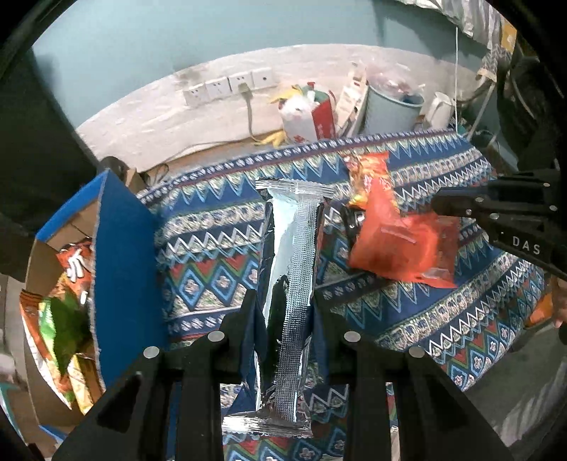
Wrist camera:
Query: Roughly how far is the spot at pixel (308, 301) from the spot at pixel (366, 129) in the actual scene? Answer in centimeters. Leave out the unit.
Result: 92.3
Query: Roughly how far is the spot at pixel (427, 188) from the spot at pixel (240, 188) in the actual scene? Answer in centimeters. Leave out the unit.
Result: 29.3
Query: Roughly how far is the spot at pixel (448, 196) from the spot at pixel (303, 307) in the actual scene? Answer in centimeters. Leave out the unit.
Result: 14.2
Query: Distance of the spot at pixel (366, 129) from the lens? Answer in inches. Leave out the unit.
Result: 31.3
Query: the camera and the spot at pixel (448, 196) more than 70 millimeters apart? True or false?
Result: True
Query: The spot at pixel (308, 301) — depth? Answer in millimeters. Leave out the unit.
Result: 103
